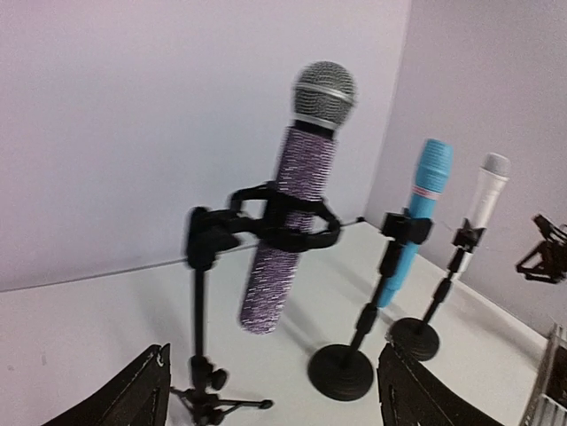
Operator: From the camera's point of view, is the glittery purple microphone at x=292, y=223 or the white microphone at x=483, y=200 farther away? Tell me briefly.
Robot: The more distant is the white microphone.
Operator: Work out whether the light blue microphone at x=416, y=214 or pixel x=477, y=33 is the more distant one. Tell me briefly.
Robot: Pixel x=477, y=33 is more distant.
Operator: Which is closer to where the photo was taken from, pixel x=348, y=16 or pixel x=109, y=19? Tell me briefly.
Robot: Pixel x=109, y=19, it seems.
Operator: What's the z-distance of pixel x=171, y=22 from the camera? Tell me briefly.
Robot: Looks like 45.1 centimetres.
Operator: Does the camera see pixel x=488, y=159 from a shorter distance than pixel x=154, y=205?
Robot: Yes.
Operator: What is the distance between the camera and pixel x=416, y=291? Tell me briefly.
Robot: That's 66.7 centimetres.
